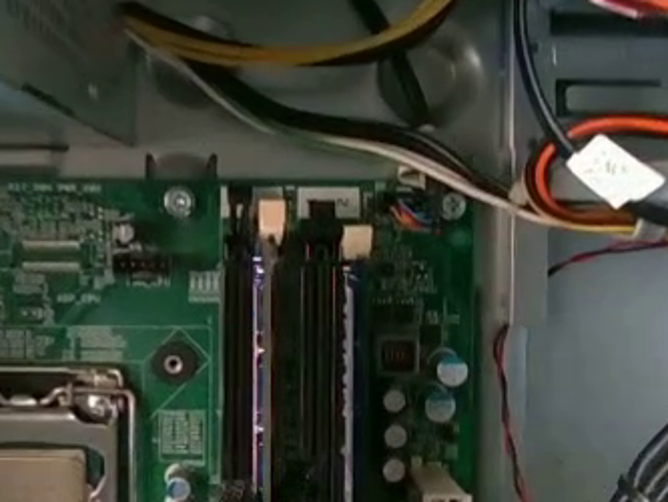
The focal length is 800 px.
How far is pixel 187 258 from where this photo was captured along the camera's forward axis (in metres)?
0.21

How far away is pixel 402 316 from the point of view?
21.7 centimetres

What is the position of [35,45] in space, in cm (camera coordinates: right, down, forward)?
(-3.8, -2.7, 9.7)

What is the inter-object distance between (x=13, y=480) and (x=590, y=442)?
0.16m

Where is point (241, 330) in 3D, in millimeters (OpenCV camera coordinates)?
(-23, 19, 194)

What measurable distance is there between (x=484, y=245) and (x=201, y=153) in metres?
0.08

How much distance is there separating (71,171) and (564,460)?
162 mm

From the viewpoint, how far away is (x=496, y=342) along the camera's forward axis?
0.23m

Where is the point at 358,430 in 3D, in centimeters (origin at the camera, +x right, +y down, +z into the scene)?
(0.5, 4.4, 20.4)

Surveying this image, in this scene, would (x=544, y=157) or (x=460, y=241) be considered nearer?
(x=544, y=157)

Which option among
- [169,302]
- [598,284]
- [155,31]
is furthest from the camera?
[598,284]

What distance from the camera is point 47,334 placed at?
0.20 m

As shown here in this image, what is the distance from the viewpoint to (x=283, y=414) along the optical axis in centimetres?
20.5

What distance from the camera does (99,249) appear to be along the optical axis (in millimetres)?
206

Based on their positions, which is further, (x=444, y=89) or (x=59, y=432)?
(x=444, y=89)

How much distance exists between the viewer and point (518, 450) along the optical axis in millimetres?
235

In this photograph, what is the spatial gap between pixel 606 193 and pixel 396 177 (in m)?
0.07

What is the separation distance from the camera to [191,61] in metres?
0.19

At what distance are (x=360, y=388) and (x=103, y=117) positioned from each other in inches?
3.75

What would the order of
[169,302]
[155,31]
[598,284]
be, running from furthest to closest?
[598,284] → [169,302] → [155,31]

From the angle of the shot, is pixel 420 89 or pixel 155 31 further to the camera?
pixel 420 89

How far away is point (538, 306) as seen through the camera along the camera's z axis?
228 mm

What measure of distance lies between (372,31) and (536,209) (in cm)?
6.6
